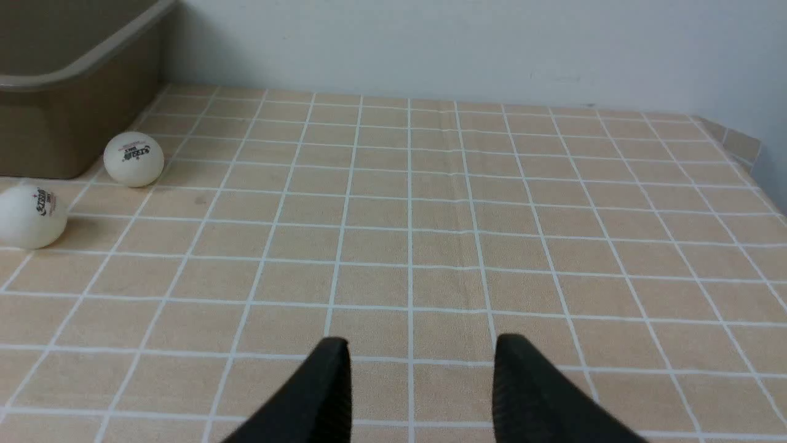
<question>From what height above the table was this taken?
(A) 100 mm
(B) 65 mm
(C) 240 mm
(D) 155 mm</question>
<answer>C</answer>
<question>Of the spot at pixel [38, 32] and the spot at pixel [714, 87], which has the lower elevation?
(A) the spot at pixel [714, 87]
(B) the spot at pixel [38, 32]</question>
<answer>A</answer>
